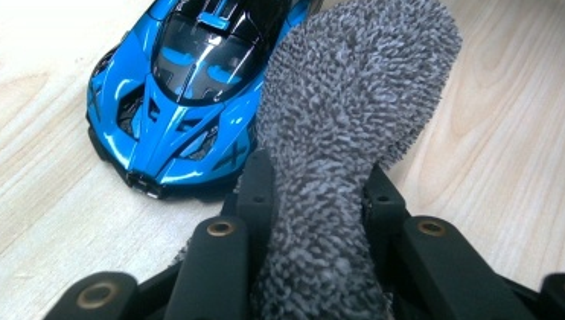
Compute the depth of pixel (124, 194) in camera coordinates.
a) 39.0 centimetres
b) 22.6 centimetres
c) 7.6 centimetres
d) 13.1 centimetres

d) 13.1 centimetres

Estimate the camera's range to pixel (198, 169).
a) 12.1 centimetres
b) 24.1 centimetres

a) 12.1 centimetres

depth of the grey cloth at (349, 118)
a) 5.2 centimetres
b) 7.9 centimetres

b) 7.9 centimetres

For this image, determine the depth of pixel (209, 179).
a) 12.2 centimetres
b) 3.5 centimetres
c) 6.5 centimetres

a) 12.2 centimetres

